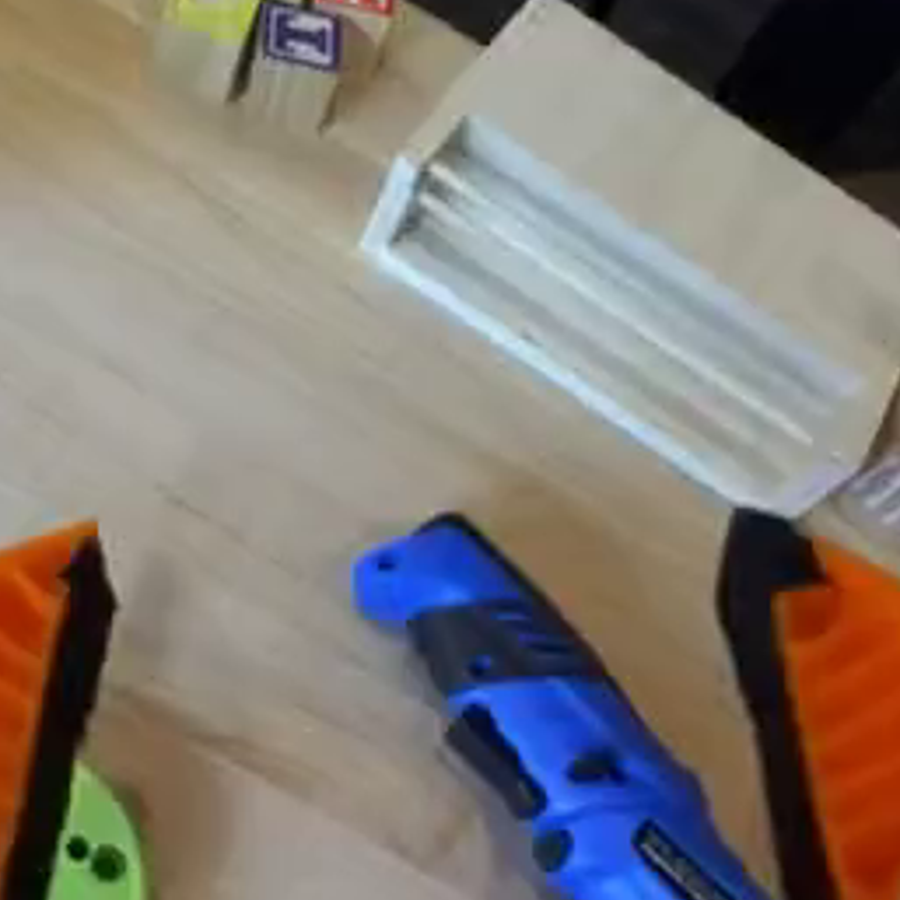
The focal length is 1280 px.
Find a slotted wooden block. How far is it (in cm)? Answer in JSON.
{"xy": [663, 260], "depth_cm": 44.3}
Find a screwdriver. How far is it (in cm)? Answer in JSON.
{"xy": [607, 810], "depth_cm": 34.7}
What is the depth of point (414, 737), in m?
0.390
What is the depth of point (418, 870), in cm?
37.2
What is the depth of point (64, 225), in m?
0.438
